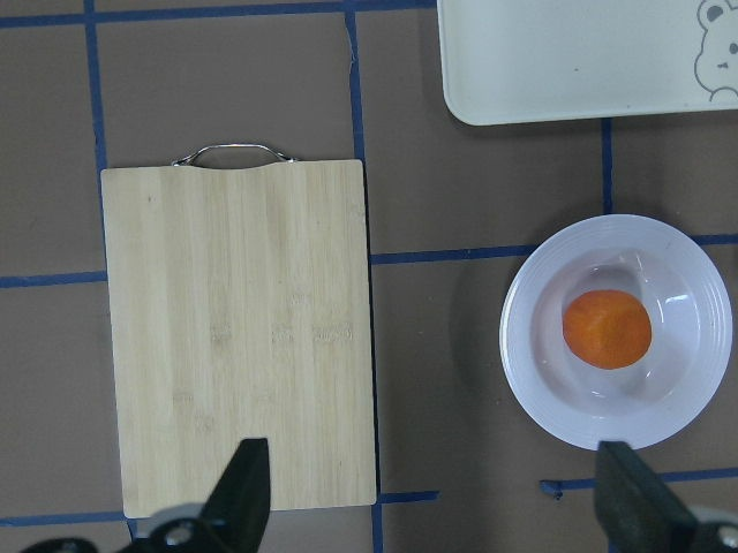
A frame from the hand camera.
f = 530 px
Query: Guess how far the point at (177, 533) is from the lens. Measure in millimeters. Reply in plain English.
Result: Depth: 102 millimeters.
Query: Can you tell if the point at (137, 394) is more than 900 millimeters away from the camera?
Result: No
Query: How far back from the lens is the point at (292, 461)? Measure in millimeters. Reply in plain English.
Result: Estimated at 520 millimeters.
